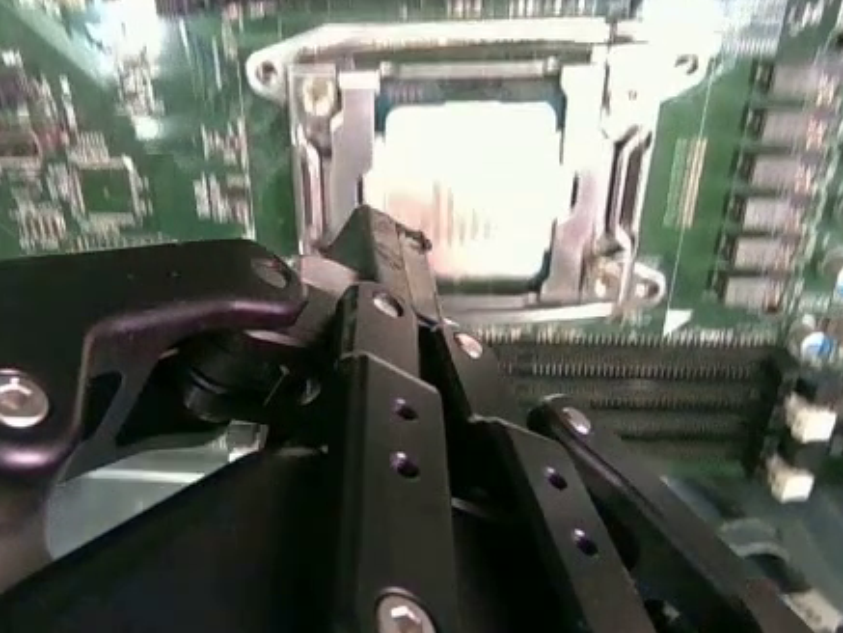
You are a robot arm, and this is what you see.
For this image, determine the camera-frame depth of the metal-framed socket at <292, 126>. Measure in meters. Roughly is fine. 0.18 meters.
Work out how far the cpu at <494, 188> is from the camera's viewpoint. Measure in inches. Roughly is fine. 7 inches.
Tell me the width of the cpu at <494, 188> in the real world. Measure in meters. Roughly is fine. 0.05 meters.
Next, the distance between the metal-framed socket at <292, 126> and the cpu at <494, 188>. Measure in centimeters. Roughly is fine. 5 centimeters.
